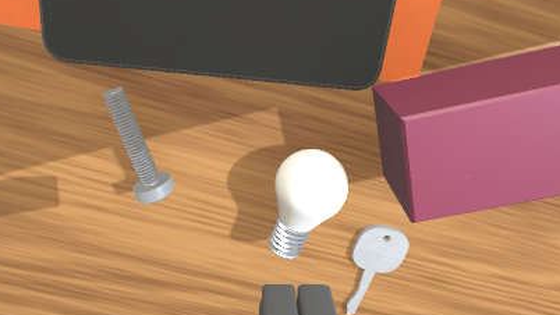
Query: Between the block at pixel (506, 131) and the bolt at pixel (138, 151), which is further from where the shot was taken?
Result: the bolt
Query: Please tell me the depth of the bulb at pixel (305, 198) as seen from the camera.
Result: ~191 millimetres
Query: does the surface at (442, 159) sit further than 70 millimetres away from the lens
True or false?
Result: true
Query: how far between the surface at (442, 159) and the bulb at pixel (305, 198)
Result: ~57 millimetres
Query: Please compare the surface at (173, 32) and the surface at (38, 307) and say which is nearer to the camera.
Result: the surface at (173, 32)
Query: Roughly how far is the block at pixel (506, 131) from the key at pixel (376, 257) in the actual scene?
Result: ~102 millimetres
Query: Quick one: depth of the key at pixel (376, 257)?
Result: ~242 millimetres
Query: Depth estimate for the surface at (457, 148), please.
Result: ~170 millimetres
